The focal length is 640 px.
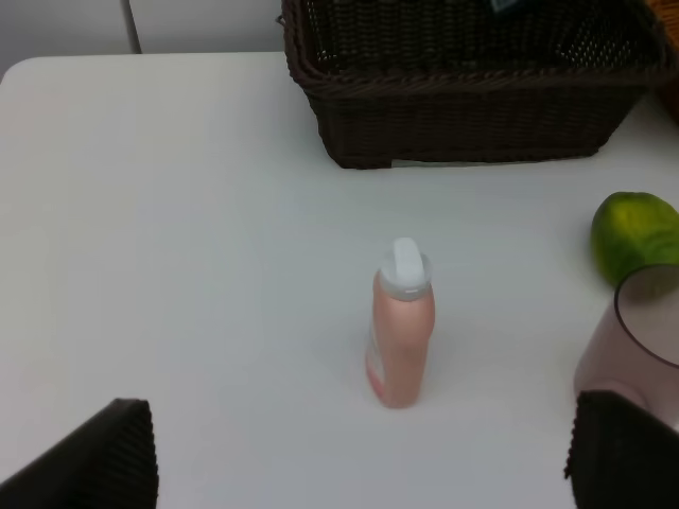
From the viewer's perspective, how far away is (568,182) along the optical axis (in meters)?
0.535

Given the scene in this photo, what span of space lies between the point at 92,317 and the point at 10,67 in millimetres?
373

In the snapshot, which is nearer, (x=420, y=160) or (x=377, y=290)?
(x=377, y=290)

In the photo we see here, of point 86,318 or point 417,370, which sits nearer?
point 417,370

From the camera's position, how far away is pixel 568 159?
0.552m

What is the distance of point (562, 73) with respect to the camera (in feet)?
1.492

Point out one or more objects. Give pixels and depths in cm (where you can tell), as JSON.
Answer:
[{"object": "pink white-capped bottle", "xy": [403, 330], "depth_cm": 34.1}, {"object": "green fruit", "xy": [636, 237], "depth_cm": 43.3}, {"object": "dark basket", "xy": [467, 118], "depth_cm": 48.7}, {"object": "mauve cup", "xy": [637, 339]}]

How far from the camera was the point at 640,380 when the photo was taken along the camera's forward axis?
336mm

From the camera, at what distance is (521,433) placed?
1.295 feet

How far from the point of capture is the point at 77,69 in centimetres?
61.3

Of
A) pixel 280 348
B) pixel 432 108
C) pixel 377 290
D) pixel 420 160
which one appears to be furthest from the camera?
pixel 420 160

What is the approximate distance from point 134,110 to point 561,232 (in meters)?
0.381

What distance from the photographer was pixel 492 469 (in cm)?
38.0

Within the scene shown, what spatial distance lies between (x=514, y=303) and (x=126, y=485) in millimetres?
382

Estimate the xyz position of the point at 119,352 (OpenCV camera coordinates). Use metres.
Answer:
(-0.147, 0.061, 0.422)

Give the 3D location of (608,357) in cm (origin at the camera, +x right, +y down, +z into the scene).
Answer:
(14.4, 5.4, 35.4)

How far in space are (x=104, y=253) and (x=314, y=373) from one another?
183 mm

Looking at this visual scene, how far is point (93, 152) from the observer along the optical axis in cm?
54.2
